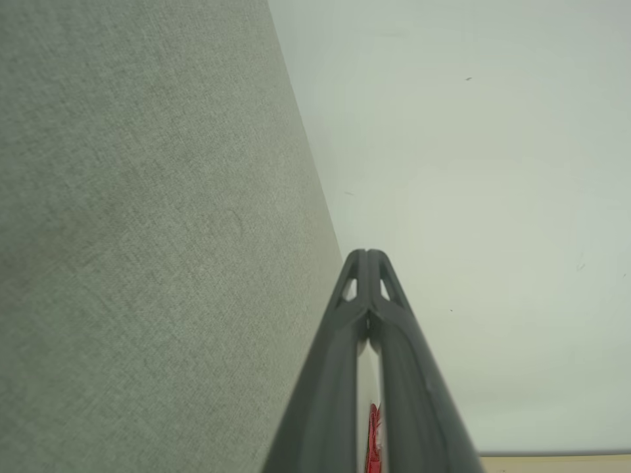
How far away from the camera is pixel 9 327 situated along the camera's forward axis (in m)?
0.114

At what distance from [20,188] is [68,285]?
3.8 centimetres

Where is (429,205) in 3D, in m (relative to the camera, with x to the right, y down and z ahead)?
(0.241, -0.065, 0.650)

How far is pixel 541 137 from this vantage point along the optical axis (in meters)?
0.536

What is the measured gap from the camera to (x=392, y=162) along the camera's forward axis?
617 mm

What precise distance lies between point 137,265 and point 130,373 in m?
0.050

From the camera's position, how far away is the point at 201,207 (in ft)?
0.662

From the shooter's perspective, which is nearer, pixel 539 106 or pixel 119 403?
pixel 119 403

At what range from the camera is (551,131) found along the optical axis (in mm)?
526

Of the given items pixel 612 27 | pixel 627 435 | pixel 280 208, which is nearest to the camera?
pixel 280 208

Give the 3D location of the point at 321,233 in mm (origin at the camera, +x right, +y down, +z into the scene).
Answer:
(10, -4, 434)

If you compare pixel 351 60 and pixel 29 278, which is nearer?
pixel 29 278

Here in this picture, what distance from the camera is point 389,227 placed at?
0.694 meters

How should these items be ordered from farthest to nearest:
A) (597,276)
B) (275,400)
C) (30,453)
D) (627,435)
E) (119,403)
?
(627,435) → (597,276) → (275,400) → (119,403) → (30,453)

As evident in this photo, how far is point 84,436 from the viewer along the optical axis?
0.131 m

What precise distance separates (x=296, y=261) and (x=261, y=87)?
0.551 ft

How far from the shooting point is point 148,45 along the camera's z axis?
7.03 inches

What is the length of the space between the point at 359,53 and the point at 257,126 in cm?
34.6

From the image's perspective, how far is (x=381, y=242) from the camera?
2.341 ft

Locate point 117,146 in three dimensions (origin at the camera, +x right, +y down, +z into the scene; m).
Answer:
(-0.090, -0.041, 0.156)

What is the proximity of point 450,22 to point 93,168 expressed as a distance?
0.550 m

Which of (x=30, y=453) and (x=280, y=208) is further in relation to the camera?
(x=280, y=208)

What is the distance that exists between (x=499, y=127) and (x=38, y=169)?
2.064ft
